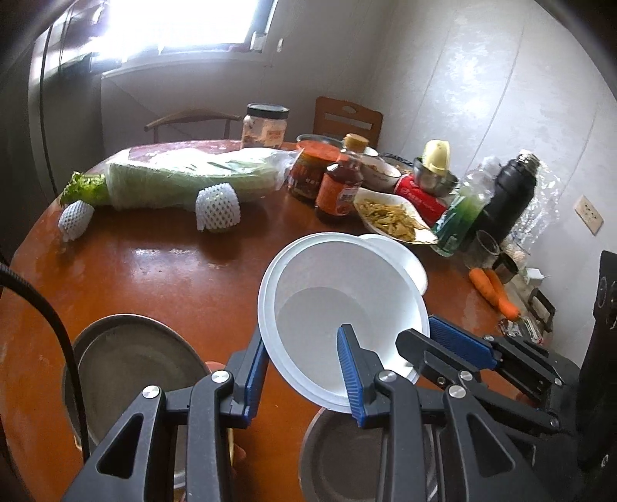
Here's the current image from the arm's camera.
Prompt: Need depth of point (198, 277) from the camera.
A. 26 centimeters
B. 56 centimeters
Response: A.

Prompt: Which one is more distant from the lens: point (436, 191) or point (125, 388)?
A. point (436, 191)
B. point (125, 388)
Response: A.

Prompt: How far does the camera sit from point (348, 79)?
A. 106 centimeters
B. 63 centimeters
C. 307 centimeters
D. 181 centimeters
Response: A.

